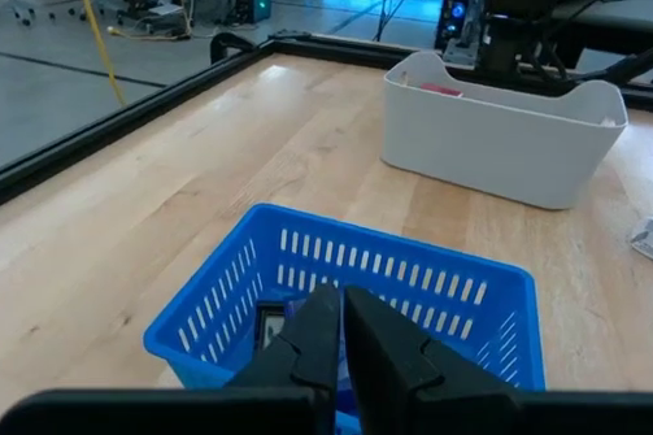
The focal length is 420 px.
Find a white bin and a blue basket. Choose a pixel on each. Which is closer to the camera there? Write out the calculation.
White bin: pixel (517, 144), depth ~ 34.9 cm
Blue basket: pixel (465, 294), depth ~ 24.3 cm
Compare the depths: 24.3 < 34.9
Answer: blue basket
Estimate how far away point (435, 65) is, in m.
0.474
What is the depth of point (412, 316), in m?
0.251
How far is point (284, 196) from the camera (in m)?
0.374
